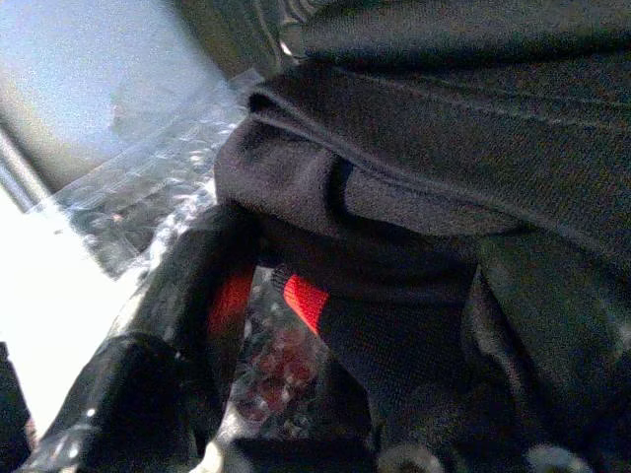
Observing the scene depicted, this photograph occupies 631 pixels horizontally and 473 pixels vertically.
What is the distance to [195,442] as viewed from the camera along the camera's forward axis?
0.214ft

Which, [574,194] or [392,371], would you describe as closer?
[574,194]

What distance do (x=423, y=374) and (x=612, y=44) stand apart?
7.3cm

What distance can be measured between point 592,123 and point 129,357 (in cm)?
8.0

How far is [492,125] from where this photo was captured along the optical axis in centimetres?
7.1

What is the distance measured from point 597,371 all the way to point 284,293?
0.239 feet

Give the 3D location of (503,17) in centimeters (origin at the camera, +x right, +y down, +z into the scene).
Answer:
(3.3, -3.7, 6.9)

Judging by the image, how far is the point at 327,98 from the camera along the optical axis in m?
0.081

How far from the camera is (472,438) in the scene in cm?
6.2

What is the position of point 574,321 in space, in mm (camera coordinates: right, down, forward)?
(43, 15, 65)

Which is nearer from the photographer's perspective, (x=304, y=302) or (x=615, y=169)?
(x=615, y=169)

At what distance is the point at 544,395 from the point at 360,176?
0.051 meters

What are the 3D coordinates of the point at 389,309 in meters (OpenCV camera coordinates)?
(0.019, 0.020, 0.101)

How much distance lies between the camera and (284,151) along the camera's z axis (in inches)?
3.46

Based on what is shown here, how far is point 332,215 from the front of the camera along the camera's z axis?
8.3cm

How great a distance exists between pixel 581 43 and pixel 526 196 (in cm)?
2.8

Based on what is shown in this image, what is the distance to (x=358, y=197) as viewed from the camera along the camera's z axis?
0.267ft

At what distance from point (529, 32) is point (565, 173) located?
26 mm

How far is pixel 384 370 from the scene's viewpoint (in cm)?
9.5

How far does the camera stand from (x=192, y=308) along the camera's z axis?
0.061 metres
